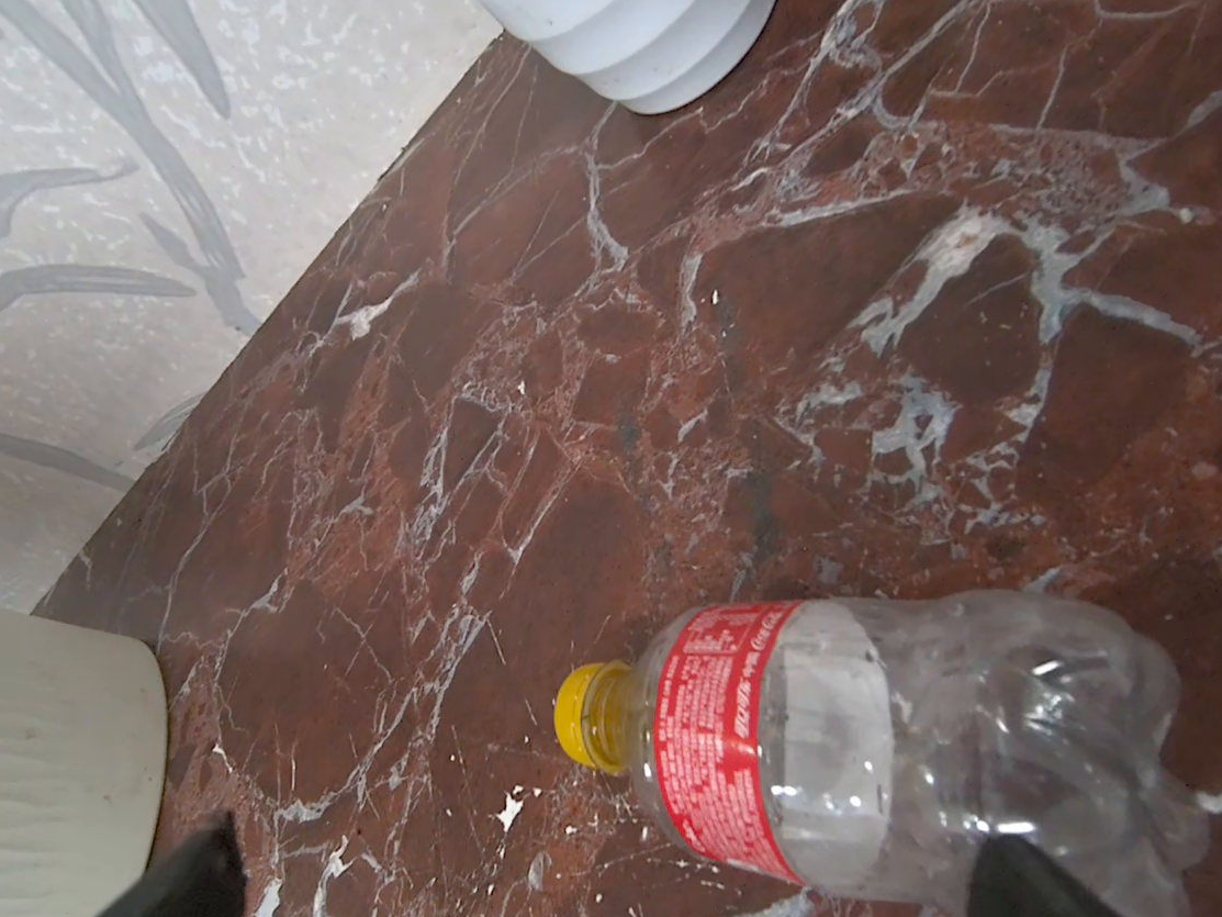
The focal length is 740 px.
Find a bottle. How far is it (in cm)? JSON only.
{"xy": [831, 742], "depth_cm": 15.0}
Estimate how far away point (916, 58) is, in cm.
26.1
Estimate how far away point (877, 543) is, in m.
0.218
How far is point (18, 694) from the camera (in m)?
0.399
